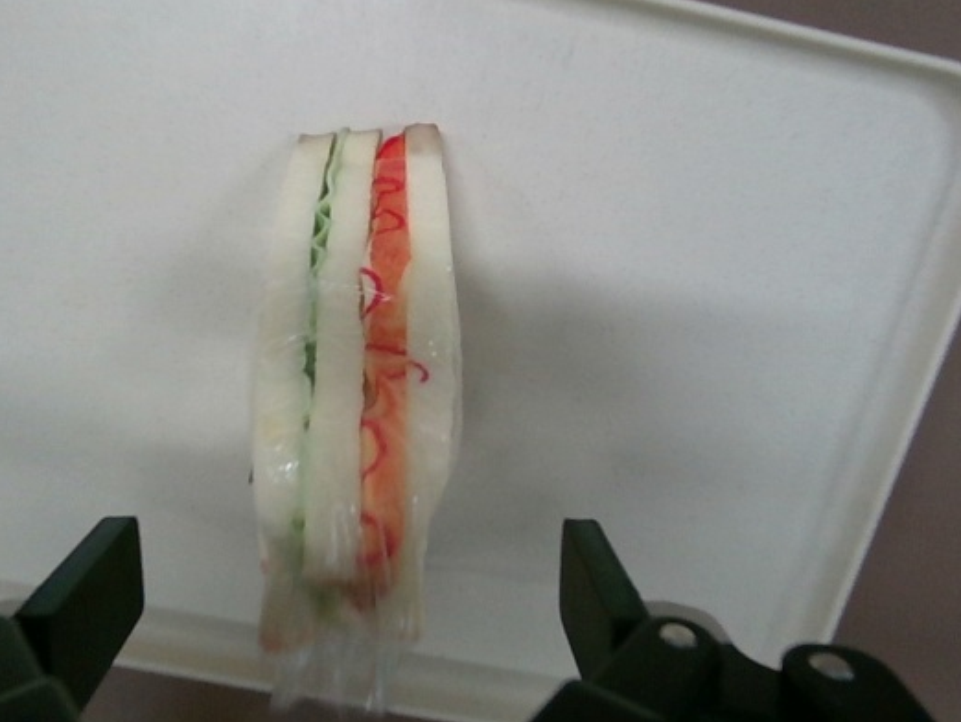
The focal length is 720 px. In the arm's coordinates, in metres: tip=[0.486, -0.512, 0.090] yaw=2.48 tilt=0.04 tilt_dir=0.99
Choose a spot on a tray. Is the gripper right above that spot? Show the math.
Tray: pixel (722, 212)
Where the gripper would land: (361, 495)
Error right in the picture ≈ 0.118 m
Error up in the picture ≈ 0.063 m
Picture right, in the arm's axes = (cos(yaw), sin(yaw)) = (cos(2.48), sin(2.48)) = (-0.789, 0.614)
Picture up, in the arm's axes = (-sin(yaw), cos(yaw)) = (-0.614, -0.789)
Move = error right × picture right + error up × picture up = 0.118 × (-0.789, 0.614) + 0.063 × (-0.614, -0.789) = (-0.132, 0.023) m
Goal = tip + move = (0.486, -0.512) + (-0.132, 0.023) = (0.354, -0.489) m
Distance to move = √((-0.132)² + 0.023²) = 0.134 m
Lined up (within 0.02 m)? 0.134 ≥ 0.02, so no
